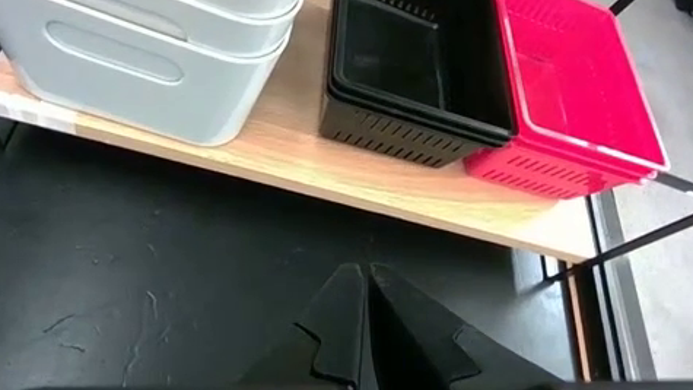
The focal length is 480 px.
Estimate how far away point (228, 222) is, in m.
0.309
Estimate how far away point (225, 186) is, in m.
0.320
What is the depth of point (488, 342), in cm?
7.1
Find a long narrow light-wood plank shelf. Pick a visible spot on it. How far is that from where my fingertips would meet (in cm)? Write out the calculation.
Where the fingertips would meet: pixel (380, 295), depth ≈ 10.9 cm
Long narrow light-wood plank shelf: pixel (362, 190), depth ≈ 29.6 cm
Ahead = object depth − fingertip depth = 29.6 − 10.9 = 18.7 cm
Right of the fingertips ≈ 0.7 cm
Down from the fingertips ≈ -3.3 cm
Distance = √(ahead² + right² + down²) = √(18.7² + 0.7² + (-3.3)²) = 19.0 cm
